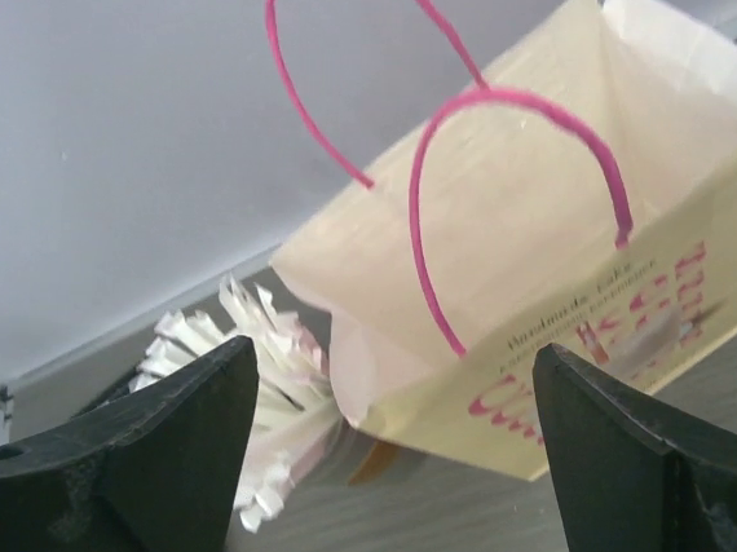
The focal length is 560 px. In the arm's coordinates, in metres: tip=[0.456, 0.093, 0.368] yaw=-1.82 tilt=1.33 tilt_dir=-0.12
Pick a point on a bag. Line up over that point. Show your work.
Bag: pixel (524, 259)
Spot straight below the gripper: (599, 477)
Offset right in the image ≈ -0.012 m
Offset up in the image ≈ 0.134 m
Image right, in the arm's axes = (cos(yaw), sin(yaw)) = (cos(-1.82), sin(-1.82)) = (-0.247, -0.969)
Image up, in the arm's axes = (-sin(yaw), cos(yaw)) = (0.969, -0.247)
Move = offset right * image right + offset up * image up = -0.012 * (-0.247, -0.969) + 0.134 * (0.969, -0.247) = (0.133, -0.021) m
Target = tip + move = (0.456, 0.093) + (0.133, -0.021) = (0.589, 0.072) m
Length of the move = sqrt(0.133^2 + (-0.021)^2) = 0.135 m
Lined up already (within 0.02 m)? 0.135 >= 0.02, so no
